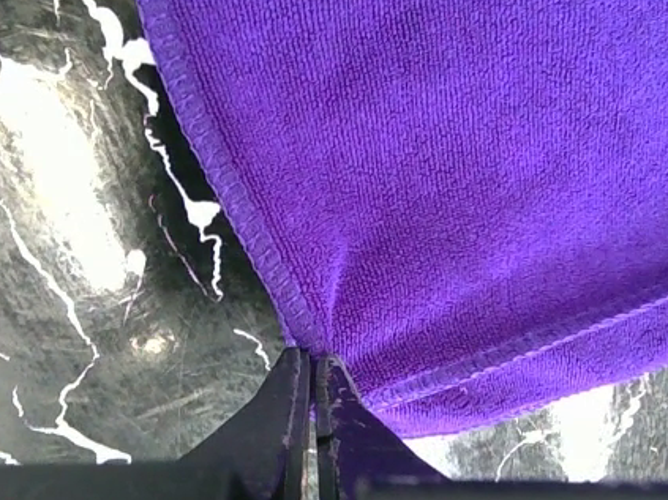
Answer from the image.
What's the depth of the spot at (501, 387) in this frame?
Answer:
192 millimetres
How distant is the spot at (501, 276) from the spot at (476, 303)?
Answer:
11 millimetres
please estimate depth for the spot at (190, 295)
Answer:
160 millimetres
